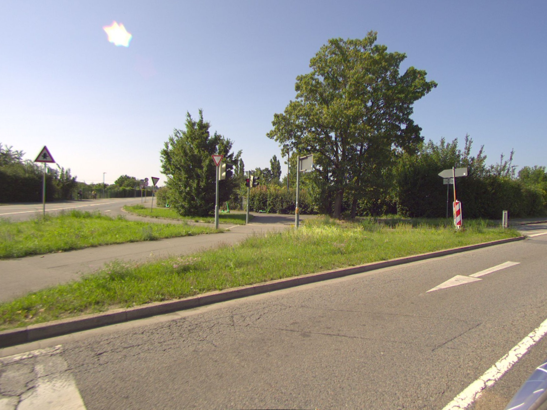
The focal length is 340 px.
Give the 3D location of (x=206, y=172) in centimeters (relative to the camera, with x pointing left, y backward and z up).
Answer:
(468, -2364, 220)

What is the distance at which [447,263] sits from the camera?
8.44 meters

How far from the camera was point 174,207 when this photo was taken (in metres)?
25.4

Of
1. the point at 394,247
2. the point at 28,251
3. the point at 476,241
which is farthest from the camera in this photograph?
the point at 476,241

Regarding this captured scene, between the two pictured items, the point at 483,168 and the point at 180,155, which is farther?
the point at 483,168

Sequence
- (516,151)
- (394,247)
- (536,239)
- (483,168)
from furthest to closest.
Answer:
(516,151) → (483,168) → (536,239) → (394,247)

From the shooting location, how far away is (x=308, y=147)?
2485 cm

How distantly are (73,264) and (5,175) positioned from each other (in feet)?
139

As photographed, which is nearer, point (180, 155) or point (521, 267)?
point (521, 267)

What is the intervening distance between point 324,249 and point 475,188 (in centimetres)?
2534

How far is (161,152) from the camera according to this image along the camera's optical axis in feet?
81.2

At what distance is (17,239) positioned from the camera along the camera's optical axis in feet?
32.0

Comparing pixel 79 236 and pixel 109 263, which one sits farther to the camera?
pixel 79 236

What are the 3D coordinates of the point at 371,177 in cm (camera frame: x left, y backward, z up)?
(-641, -2219, 174)

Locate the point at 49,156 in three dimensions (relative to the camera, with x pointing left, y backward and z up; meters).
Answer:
(10.05, -15.27, 2.09)

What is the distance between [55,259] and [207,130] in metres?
18.7

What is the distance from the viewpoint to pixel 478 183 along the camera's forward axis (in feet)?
92.3

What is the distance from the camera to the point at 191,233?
14092 mm

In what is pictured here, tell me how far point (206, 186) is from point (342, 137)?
9.73m

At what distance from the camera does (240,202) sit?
3471 centimetres

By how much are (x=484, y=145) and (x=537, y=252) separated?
19459 mm

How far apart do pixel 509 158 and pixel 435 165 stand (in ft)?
26.6

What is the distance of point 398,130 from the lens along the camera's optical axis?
26.3 metres
